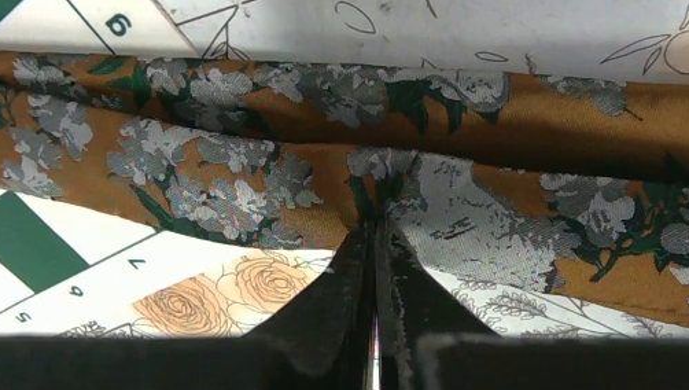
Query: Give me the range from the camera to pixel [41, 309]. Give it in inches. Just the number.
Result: 9.5
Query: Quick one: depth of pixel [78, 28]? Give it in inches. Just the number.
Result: 6.2
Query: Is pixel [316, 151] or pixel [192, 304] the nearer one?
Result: pixel [316, 151]
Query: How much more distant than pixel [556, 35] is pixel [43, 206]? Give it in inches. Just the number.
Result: 3.1
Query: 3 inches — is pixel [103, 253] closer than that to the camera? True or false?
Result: false
